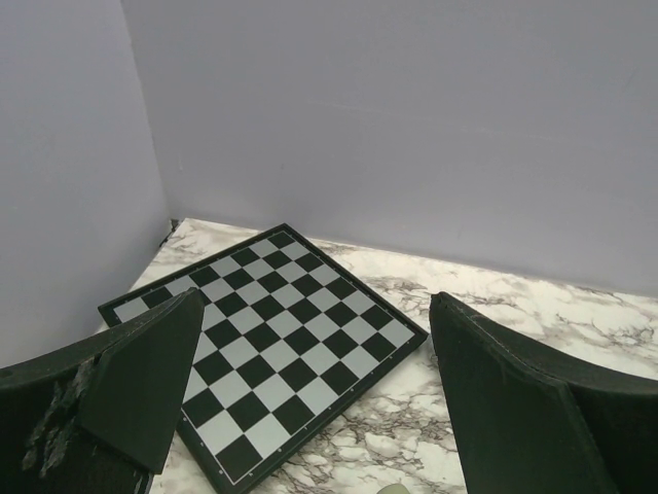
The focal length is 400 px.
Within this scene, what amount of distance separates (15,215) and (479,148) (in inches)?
22.80

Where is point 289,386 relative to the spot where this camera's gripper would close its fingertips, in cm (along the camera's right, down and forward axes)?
(-4.3, 13.8, 31.9)

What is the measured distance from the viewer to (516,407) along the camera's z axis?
81 millimetres

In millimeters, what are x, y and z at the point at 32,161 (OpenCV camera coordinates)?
(-322, -98, 428)

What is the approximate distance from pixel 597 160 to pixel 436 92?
0.815 ft

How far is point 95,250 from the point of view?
55.0cm

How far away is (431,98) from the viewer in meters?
0.549

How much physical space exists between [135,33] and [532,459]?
0.671 metres

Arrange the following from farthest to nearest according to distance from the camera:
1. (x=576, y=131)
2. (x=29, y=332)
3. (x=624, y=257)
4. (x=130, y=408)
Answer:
(x=624, y=257)
(x=576, y=131)
(x=29, y=332)
(x=130, y=408)

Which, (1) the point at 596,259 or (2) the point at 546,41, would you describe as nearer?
(2) the point at 546,41

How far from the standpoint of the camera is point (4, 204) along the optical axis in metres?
0.402

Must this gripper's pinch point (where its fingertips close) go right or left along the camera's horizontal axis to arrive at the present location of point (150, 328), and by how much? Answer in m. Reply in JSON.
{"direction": "left", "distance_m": 0.042}

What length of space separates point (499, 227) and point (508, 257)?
0.064 meters

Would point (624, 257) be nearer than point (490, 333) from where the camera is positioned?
No

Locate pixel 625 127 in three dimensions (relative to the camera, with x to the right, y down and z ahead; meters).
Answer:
(0.389, -0.165, 0.527)

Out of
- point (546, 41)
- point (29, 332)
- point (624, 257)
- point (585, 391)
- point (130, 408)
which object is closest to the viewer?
point (585, 391)

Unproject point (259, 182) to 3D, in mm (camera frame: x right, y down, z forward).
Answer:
(-121, -116, 677)

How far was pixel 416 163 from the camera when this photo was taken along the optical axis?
0.608 m

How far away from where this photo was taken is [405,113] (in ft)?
1.862

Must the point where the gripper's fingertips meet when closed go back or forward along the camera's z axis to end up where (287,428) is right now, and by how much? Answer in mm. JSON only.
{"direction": "forward", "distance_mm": 280}

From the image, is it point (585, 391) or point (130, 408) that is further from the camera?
point (130, 408)

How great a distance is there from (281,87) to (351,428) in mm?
461

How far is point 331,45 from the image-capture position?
530 mm

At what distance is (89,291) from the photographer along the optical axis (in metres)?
0.552

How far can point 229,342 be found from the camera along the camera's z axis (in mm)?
507

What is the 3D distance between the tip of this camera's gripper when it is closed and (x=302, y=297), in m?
0.431

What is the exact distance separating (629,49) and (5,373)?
25.03 inches
